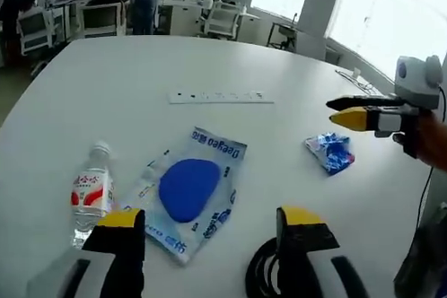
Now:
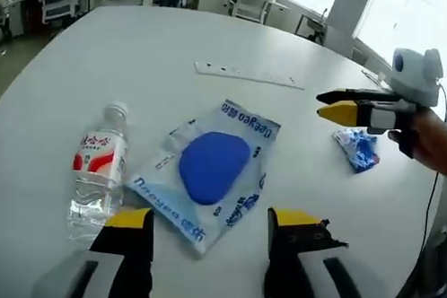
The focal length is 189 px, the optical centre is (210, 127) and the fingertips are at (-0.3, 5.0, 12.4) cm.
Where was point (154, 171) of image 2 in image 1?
[138, 199]
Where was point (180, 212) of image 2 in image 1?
[164, 231]
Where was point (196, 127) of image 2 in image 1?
[170, 156]
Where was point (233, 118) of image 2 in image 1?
[203, 143]
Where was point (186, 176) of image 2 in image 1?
[165, 200]
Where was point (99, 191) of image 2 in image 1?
[95, 220]
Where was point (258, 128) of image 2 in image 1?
[227, 150]
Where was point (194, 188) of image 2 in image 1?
[173, 210]
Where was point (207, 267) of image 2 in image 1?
[191, 274]
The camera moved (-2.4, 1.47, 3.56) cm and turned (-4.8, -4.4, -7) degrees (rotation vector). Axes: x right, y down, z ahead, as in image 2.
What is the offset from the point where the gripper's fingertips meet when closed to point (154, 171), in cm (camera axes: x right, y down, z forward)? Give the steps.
In image 1: (138, 199)
Lens distortion: too large to triangulate
Estimated depth: about 19.8 cm
Right of the camera: about -6.2 cm
Down from the camera: about 4.9 cm
From the fingertips = (right, down, depth) - fingertips = (-6.2, 4.9, 19.8) - (-0.3, 5.0, 12.4) = (-5.9, -0.1, 7.4) cm
Would the fingertips close on that exact spot? no
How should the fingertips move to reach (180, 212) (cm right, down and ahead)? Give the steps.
In image 1: (164, 231)
Lens distortion: too large to triangulate
Estimated depth: about 17.5 cm
Right of the camera: about -3.0 cm
Down from the camera: about 8.6 cm
From the fingertips = (right, down, depth) - fingertips = (-3.0, 8.6, 17.5) - (-0.3, 5.0, 12.4) = (-2.7, 3.6, 5.1) cm
Would the fingertips close on that exact spot? no
